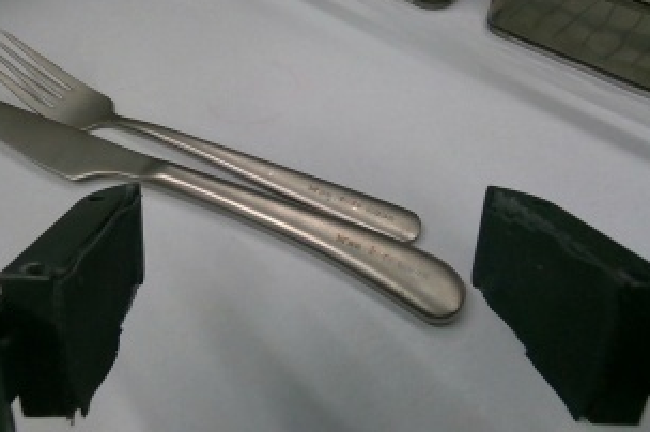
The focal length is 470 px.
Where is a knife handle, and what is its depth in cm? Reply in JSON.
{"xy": [411, 276], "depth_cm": 13.3}
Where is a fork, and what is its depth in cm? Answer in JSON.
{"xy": [50, 90], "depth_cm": 20.9}
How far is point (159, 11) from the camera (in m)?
0.243
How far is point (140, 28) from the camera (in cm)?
23.5
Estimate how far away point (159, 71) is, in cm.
21.1
